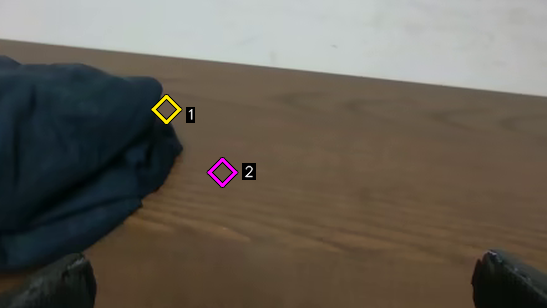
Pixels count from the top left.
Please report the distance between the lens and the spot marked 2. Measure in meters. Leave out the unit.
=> 0.40
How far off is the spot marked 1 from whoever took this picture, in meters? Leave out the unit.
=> 0.49
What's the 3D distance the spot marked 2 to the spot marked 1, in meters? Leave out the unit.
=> 0.14
